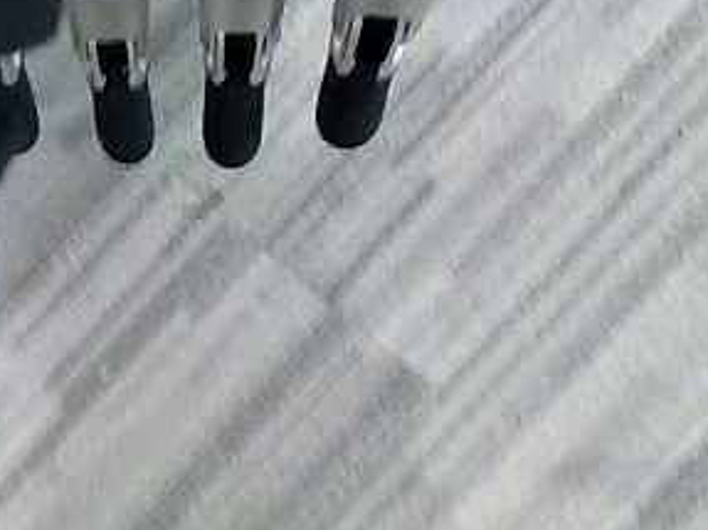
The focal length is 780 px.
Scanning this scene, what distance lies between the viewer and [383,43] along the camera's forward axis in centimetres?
16.0

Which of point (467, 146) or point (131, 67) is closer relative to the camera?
point (131, 67)

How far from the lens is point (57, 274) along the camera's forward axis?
61.5cm

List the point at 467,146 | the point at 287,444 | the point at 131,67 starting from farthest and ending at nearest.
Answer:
the point at 467,146
the point at 287,444
the point at 131,67

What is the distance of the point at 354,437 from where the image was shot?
0.58 m

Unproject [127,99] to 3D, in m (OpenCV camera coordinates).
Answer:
(-0.051, -0.038, 0.172)

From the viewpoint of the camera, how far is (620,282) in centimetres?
61.0

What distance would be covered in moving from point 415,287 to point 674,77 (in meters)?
0.24

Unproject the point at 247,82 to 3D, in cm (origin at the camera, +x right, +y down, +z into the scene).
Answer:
(-2.5, -4.2, 18.1)

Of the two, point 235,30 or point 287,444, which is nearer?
point 235,30

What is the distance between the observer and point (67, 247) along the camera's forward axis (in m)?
0.62

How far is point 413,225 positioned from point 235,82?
45.0 cm

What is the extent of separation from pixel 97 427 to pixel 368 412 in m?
0.21

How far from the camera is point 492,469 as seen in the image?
570 mm

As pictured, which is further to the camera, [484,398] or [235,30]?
[484,398]

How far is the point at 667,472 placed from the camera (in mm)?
571

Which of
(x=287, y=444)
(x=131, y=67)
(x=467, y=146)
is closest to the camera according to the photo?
(x=131, y=67)

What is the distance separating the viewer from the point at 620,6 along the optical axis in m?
0.68

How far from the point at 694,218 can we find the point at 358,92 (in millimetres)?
506

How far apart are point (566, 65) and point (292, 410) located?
334 mm

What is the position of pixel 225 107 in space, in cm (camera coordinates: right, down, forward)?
(-3.1, -3.8, 18.9)

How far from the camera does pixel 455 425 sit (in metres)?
0.58

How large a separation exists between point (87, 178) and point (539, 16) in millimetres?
379
